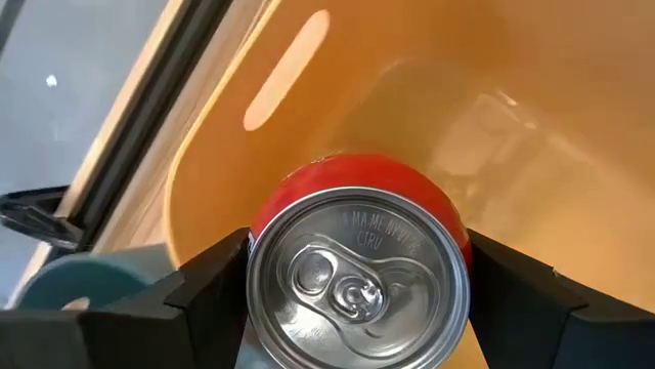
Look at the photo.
Query: Estimate the camera's range to the surface at <626, 292>.
Result: 18.6 cm
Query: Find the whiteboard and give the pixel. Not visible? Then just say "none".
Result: none
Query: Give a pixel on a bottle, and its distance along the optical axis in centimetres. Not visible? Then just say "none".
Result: none
Query: Find the distance between the red can at <358, 269> and the camera. Not visible? Then just say "none".
Result: 7.6 cm
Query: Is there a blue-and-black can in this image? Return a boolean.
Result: false
